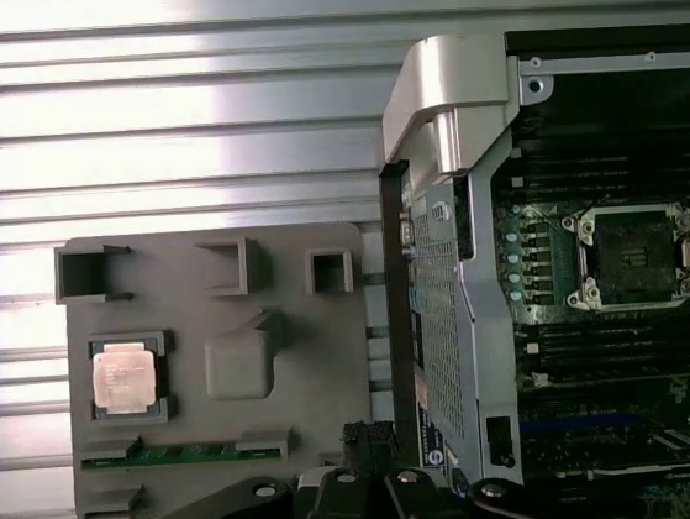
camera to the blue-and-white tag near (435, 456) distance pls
approx. 0.351 m
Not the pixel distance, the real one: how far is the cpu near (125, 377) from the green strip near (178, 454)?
approx. 0.065 m
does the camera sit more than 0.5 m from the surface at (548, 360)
no
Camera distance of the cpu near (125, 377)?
approx. 0.341 m
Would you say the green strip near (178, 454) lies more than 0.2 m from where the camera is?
yes
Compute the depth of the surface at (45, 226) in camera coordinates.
approx. 0.361 m
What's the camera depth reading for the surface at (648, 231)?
approx. 0.355 m
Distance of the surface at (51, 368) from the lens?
approx. 0.360 m
